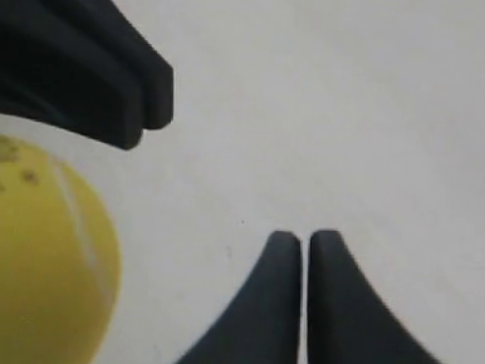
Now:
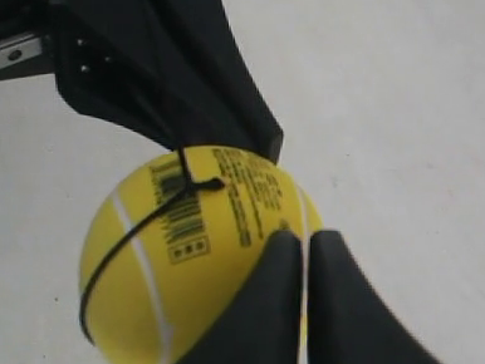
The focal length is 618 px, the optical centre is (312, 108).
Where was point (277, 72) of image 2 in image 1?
[161, 141]
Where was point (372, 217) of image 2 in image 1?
hidden
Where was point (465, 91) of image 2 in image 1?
[356, 148]
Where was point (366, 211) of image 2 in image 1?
hidden
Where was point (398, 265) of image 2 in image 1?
hidden
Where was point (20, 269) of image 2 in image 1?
out of view
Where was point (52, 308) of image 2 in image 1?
out of view
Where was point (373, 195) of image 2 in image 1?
hidden
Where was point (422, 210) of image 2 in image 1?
hidden
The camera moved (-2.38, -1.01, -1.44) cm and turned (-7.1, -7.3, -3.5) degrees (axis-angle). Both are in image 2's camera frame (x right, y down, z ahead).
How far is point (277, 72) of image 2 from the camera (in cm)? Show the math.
In image 1: (161, 141)
Lens distortion: small
Without the rotation = (161, 141) rotated by (7.1, 7.3, 3.5) degrees = (243, 58)
Disparity in x = 243 - 277 = -34 px
Pixels from centre = 243 - 312 = -69 px
Depth = (focal length * move right - pixels from centre * move ahead) / disparity = (618 * (-2.38) - (-69) * (-1.44)) / (-34) = (-1470.84 - 99.36) / (-34) = -1570.2 / (-34) = 46.2 cm
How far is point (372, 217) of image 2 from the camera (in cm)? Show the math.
In image 1: hidden, so can't triangulate
Depth by eye: about 37.9 cm
